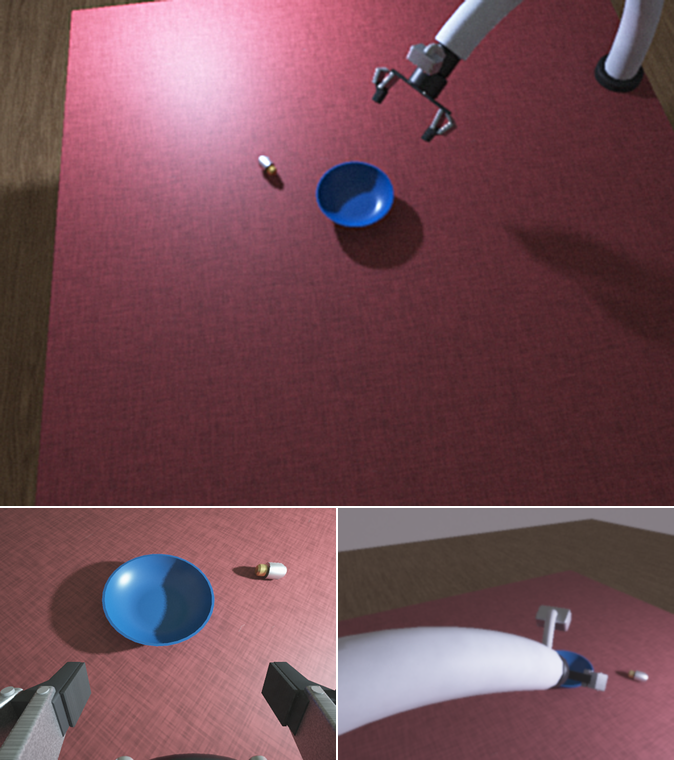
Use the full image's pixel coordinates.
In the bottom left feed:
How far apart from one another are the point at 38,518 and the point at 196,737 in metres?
0.41

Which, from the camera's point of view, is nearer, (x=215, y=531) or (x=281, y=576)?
(x=281, y=576)

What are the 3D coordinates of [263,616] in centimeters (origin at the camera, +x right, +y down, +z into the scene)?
(13.0, -2.4, 26.5)

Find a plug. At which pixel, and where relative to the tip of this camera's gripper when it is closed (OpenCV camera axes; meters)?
(271, 570), offset (0.140, -0.115, 0.162)

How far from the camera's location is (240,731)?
0.668 ft

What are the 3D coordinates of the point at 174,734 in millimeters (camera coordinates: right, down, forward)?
(7, 103, 200)

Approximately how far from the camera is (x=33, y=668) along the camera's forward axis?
22.4 cm

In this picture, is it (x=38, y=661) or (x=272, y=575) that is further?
(x=272, y=575)

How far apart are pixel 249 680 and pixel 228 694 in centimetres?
3.1

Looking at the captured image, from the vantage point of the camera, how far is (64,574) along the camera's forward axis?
0.930ft

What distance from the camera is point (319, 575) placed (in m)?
0.30

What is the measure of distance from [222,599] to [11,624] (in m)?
0.28

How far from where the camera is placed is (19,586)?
0.27 meters

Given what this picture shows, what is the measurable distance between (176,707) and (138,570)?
0.598 ft

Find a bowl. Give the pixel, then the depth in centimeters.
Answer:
(158, 600), 26.6 centimeters

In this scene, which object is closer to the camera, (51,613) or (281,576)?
(51,613)

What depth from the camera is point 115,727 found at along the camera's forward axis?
0.659ft

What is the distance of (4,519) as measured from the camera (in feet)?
1.08

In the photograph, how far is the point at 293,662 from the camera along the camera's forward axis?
0.783 ft
